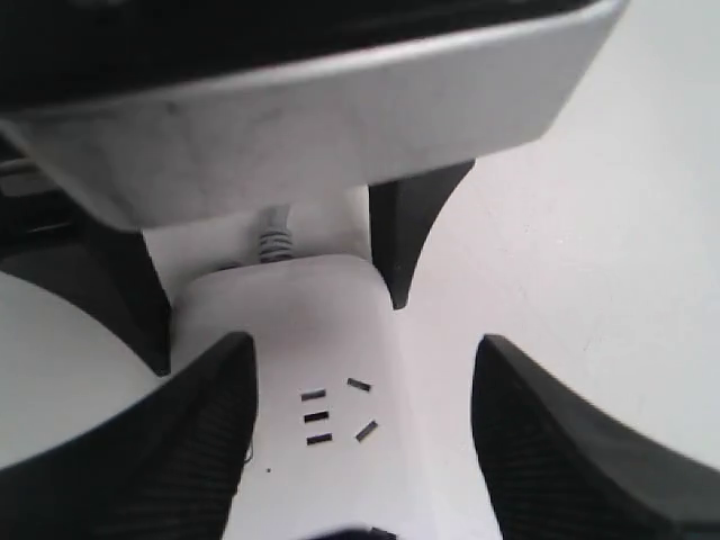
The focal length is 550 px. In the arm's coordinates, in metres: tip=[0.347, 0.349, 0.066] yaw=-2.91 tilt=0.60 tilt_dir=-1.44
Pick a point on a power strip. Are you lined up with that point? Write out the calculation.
Power strip: pixel (327, 339)
Spot straight below the gripper: (348, 397)
Gap right in the image ≈ -0.006 m
Gap up in the image ≈ 0.018 m
Image right, in the arm's axes = (cos(yaw), sin(yaw)) = (cos(-2.91), sin(-2.91)) = (-0.973, -0.230)
Image up, in the arm's axes = (-sin(yaw), cos(yaw)) = (0.230, -0.973)
Move = gap right × image right + gap up × image up = -0.006 × (-0.973, -0.230) + 0.018 × (0.230, -0.973) = (0.010, -0.016) m
Goal = tip + move = (0.347, 0.349) + (0.010, -0.016) = (0.357, 0.333) m
Distance to move = √(0.010² + (-0.016)²) = 0.019 m
Lined up (within 0.02 m)? 0.019 < 0.02, so yes
